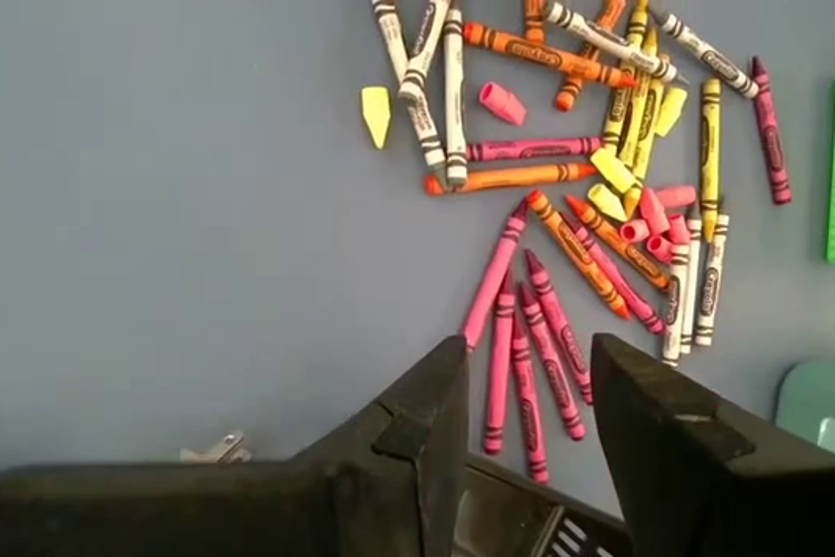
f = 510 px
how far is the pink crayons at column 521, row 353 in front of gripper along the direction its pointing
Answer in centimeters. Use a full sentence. Looking down the gripper's axis, the fingertips are behind the pink crayons at column 521, row 353 by 13.1 cm.
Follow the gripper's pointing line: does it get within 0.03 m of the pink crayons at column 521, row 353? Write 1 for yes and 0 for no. 0
